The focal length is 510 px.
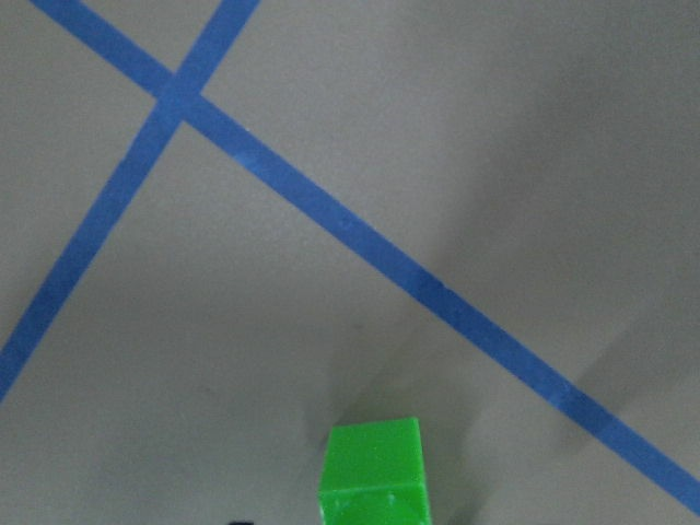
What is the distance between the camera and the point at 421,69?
155mm

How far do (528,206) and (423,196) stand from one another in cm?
3.3

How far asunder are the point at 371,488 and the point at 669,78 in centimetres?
15.0

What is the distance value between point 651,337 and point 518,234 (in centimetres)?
5.6

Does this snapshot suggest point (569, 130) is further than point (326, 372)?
No

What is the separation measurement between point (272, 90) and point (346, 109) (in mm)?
24

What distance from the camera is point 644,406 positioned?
0.564 feet

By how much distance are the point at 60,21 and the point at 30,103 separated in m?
0.03

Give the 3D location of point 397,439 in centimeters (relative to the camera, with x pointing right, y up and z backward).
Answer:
(1.5, -5.9, -16.7)

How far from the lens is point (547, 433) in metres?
0.18

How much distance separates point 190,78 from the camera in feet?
0.53

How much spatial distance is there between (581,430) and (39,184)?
20.4 centimetres

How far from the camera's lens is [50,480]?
195mm

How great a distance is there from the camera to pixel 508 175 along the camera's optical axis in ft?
0.53

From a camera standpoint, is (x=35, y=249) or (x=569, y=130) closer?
(x=569, y=130)

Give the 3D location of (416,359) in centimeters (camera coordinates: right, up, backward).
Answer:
(2.2, -3.4, -17.4)

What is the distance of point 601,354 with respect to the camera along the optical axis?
0.556 ft

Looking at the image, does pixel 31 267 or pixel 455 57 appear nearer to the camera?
pixel 455 57

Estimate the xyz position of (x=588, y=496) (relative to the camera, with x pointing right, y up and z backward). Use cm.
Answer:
(8.4, -8.4, -17.9)

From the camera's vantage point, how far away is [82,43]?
0.530 feet

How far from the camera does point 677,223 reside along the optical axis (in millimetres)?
159
